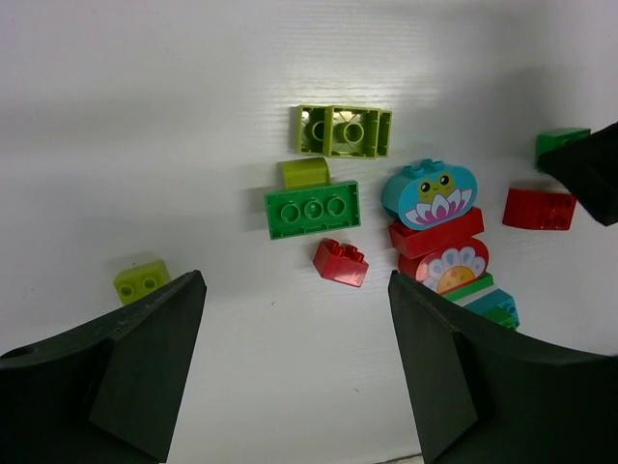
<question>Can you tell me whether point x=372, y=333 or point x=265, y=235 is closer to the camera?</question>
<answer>point x=265, y=235</answer>
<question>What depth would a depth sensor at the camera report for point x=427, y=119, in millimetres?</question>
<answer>285 mm</answer>
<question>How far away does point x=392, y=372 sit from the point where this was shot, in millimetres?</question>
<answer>344 mm</answer>
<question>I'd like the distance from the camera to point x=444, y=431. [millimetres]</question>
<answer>91 mm</answer>
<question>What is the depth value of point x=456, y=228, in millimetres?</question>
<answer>281 mm</answer>
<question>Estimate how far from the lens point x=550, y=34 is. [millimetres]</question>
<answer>286 mm</answer>
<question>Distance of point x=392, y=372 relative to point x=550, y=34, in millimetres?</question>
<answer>305 mm</answer>
